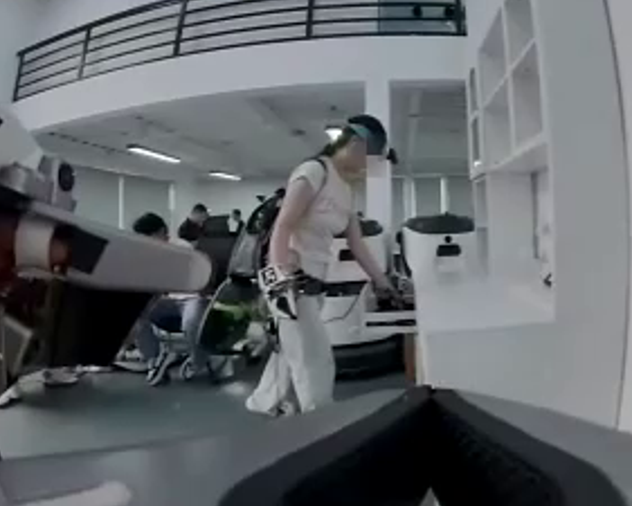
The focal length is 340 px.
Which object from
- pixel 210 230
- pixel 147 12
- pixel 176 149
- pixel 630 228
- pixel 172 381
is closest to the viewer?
pixel 630 228

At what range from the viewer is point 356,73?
284.7 centimetres

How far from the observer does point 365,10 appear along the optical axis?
2.90m

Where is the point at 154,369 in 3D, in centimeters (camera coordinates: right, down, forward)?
(-111.1, 77.2, 230.2)

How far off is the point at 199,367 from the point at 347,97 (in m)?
2.77

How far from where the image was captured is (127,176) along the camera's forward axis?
19.711ft

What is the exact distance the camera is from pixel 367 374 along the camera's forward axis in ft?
7.05

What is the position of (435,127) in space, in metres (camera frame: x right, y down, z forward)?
(1.518, -1.696, 4.142)

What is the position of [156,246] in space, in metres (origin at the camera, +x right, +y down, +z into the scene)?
(-0.083, -0.003, 0.180)

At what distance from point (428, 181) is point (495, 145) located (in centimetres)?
469.5

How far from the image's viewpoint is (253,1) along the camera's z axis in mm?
3115

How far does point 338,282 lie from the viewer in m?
2.10

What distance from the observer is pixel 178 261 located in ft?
0.61

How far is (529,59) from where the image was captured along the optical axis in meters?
0.80

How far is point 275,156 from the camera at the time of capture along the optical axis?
5497 millimetres

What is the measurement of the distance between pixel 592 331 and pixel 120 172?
22.244 feet

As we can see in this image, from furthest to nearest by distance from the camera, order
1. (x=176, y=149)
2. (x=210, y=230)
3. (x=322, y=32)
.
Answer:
(x=176, y=149), (x=322, y=32), (x=210, y=230)

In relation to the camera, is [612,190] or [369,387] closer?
[612,190]

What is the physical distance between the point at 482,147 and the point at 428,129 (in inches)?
128.29

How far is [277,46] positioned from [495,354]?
3290 mm

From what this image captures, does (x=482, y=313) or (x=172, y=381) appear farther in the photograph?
(x=172, y=381)

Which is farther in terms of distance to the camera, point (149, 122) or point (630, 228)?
point (149, 122)

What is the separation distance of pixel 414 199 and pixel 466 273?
14.822ft
